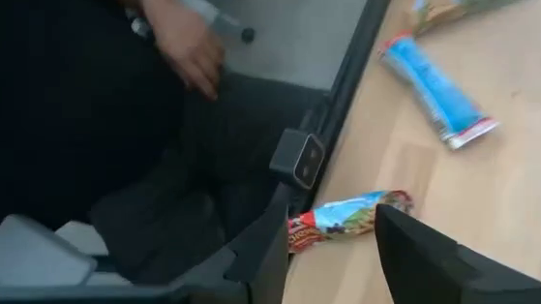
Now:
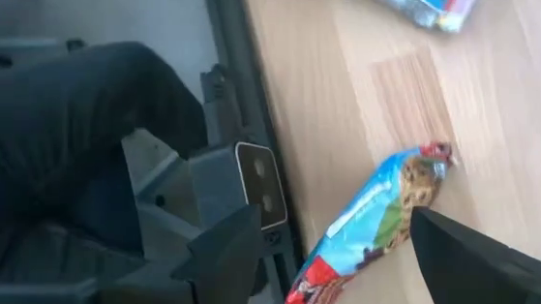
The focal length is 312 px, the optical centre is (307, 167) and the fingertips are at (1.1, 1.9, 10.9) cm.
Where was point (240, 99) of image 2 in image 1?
[326, 119]
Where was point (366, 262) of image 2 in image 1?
[333, 230]
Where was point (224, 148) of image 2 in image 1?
[303, 132]
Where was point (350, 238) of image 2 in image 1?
[333, 213]
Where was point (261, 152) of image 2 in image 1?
[318, 148]
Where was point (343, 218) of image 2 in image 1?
[337, 202]
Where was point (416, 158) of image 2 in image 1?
[390, 194]
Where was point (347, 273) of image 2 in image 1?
[320, 229]
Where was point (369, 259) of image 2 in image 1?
[335, 230]
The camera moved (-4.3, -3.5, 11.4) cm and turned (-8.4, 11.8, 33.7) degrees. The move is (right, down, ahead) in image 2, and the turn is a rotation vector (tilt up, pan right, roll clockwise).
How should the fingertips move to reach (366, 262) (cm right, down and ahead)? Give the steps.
Same point in image 1: (333, 230)
Lens distortion: small
Corrected for the turn = (333, 230) rotated by (8.4, -11.8, -33.7) degrees = (289, 179)
Disparity in y = 179 - 262 = -83 px
Pixels from centre = 179 - 167 = 12 px
Depth = (focal length · move down - pixels from centre · move ahead) / disparity = (312 · (-3.5) - 12 · 11.4) / (-83) = (-1092 - 136.8) / (-83) = -1228.8 / (-83) = 14.8 cm
Right of the camera = (x - centre x) · depth / focal length = (366 - 307) · 14.8 / 312 = 2.8 cm
Down from the camera = (y - centre y) · depth / focal length = (262 - 167) · 14.8 / 312 = 4.5 cm
From the fingertips = (right, down, depth) - fingertips = (2.8, 4.5, 14.8) - (1.1, 1.9, 10.9) = (1.7, 2.6, 3.9) cm
Is that point where the fingertips would close? no
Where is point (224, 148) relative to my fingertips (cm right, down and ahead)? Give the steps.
Same point in image 1: (303, 132)
Lens distortion: small
Corrected for the turn = (303, 132) rotated by (8.4, -11.8, -33.7) degrees = (207, 113)
Disparity in y = 113 - 148 = -35 px
Pixels from centre = 113 - 167 = -54 px
Depth = (focal length · move down - pixels from centre · move ahead) / disparity = (312 · (-3.5) - (-54) · 11.4) / (-35) = (-1092 - (-615.6)) / (-35) = -476.4 / (-35) = 13.6 cm
Right of the camera = (x - centre x) · depth / focal length = (224 - 307) · 13.6 / 312 = -3.6 cm
Down from the camera = (y - centre y) · depth / focal length = (148 - 167) · 13.6 / 312 = -0.8 cm
From the fingertips = (right, down, depth) - fingertips = (-3.6, -0.8, 13.6) - (1.1, 1.9, 10.9) = (-4.7, -2.7, 2.7) cm
Is that point where the fingertips would close? no
